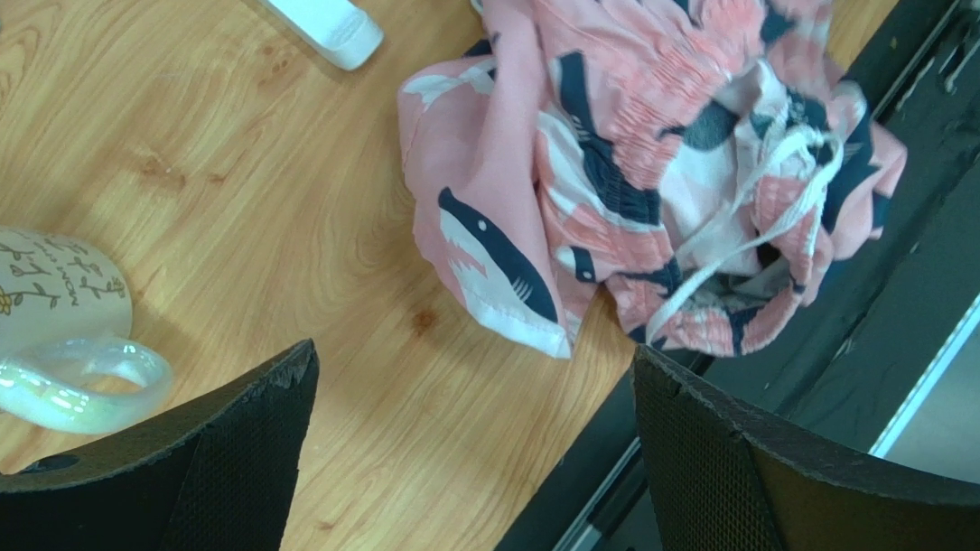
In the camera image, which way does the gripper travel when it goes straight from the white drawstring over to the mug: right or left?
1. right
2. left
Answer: 2
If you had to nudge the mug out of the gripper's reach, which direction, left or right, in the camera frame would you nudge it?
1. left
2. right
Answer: 1
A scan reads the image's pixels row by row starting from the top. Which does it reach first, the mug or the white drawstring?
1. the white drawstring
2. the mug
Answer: 1
